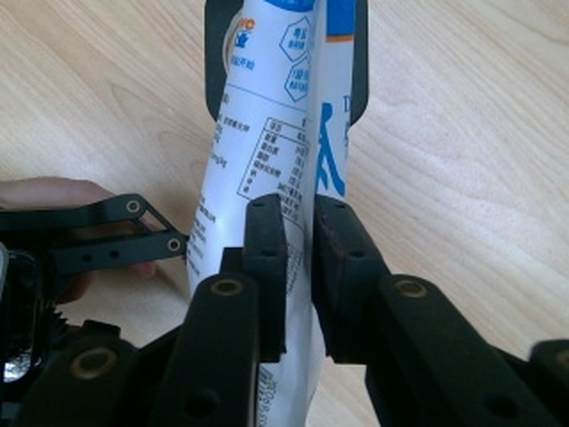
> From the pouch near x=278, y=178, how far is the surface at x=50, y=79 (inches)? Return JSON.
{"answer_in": 9}
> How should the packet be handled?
Grip it gently but firmly so that it doesn't get crushed or torn.
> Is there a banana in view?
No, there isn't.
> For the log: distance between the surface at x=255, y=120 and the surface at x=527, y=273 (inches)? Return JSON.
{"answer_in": 9}
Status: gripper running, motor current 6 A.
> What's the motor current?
The motor current is 6 A.
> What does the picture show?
A black gripper is around a white and blue printed packet above a light wood surface, with a hand and another black mechanism at the left.
